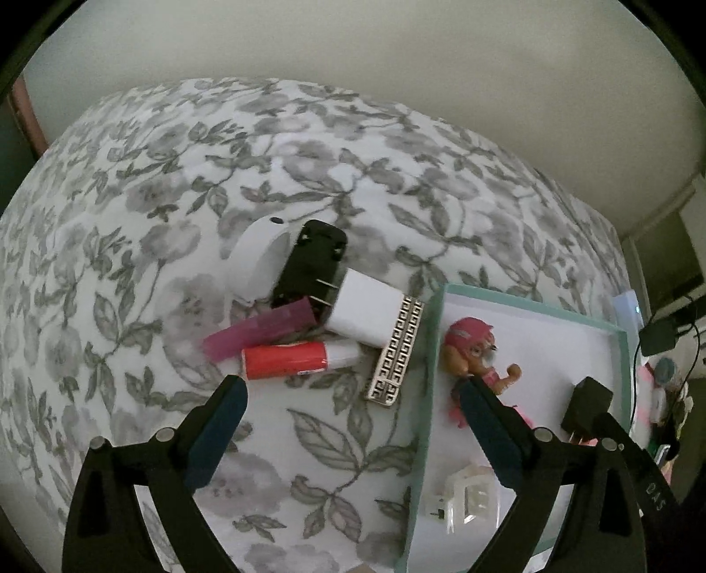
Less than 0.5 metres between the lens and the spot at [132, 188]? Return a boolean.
True
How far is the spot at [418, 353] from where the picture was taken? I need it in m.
0.189
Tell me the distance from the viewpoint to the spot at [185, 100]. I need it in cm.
27.3
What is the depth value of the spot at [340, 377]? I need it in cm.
17.6
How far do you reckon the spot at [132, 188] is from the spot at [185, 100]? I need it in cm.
21.1
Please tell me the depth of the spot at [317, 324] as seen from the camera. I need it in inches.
6.8
